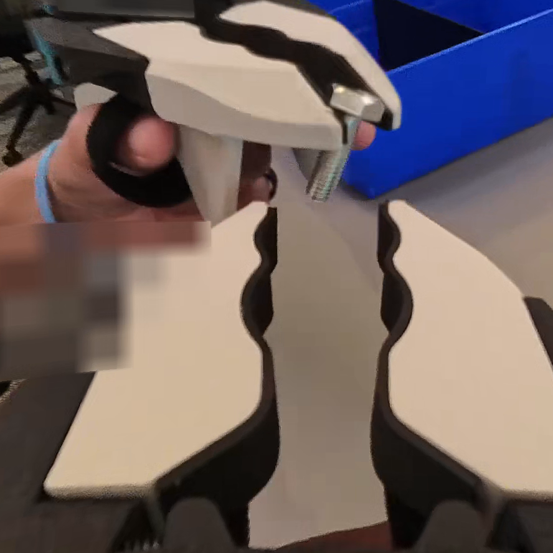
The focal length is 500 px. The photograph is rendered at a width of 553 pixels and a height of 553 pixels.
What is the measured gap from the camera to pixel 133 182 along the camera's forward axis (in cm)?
17.9

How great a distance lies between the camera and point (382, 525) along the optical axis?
0.22 meters

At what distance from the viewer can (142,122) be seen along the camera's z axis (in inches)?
6.17

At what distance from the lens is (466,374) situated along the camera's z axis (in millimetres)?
76

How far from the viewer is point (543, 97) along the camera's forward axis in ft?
1.25

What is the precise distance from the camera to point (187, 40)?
147mm
